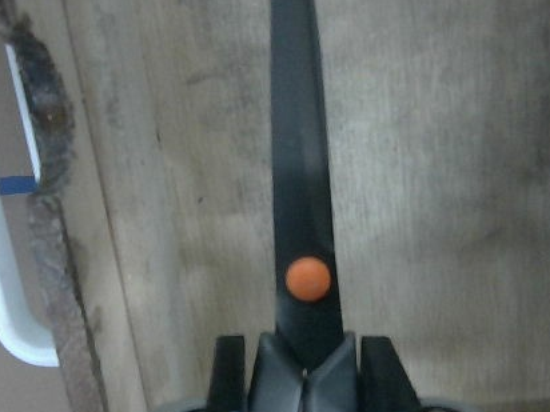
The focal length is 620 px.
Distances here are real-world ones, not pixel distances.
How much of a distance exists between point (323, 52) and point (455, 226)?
7.5 centimetres

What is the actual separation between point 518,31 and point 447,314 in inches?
3.91

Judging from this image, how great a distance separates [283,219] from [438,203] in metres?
0.093

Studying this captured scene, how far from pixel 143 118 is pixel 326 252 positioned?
89 millimetres

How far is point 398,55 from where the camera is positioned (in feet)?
0.683

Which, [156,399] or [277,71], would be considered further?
[156,399]

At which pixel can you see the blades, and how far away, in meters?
[301, 164], 0.140 meters

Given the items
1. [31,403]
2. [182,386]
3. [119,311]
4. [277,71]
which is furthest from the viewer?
[31,403]

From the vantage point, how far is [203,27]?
0.209m

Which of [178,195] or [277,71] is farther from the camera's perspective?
[178,195]

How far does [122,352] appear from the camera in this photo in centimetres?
17.5

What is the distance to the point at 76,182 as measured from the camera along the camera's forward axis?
16.2cm

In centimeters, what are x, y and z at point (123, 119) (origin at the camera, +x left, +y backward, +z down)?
(4.6, -18.7, -2.6)

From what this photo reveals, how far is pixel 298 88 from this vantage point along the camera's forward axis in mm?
139

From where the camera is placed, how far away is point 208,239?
221 millimetres

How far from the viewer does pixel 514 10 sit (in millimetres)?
204

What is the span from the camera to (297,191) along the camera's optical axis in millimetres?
141

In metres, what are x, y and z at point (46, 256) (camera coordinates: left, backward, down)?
(0.060, -0.159, 0.013)
